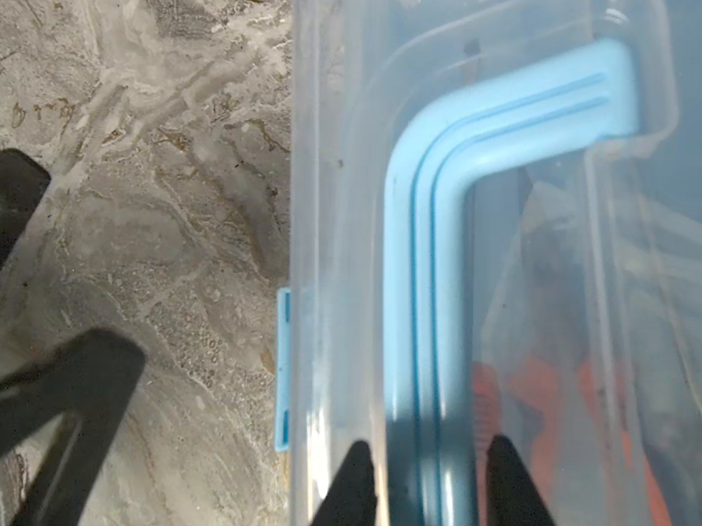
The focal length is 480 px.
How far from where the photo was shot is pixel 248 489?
268 millimetres

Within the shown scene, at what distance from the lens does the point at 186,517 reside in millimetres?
283

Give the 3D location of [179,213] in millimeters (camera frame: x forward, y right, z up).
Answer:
(304, -97, 29)

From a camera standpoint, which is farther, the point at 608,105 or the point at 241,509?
the point at 241,509

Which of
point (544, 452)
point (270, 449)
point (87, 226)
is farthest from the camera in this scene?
point (87, 226)

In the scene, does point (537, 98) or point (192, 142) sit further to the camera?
point (192, 142)

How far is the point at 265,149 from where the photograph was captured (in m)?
0.281

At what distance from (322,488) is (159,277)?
17.2 cm

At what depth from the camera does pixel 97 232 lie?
0.331m

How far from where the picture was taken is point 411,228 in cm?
9.4

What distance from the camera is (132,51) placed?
1.082 ft

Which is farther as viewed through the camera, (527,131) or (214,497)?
(214,497)

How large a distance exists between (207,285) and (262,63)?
0.405ft

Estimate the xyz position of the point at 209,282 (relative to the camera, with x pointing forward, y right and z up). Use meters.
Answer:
(0.292, -0.076, -0.008)

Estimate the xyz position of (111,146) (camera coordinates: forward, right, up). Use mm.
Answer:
(331, -147, 72)

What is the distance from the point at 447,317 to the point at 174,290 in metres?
0.239

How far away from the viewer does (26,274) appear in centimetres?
35.4

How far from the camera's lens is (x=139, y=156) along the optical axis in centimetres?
32.1

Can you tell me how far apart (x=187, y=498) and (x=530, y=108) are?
0.873 ft

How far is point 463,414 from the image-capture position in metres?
0.089

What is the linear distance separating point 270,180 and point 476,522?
8.74 inches

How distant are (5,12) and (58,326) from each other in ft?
0.749

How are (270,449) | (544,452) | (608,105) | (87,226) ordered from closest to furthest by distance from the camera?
(608,105) < (544,452) < (270,449) < (87,226)
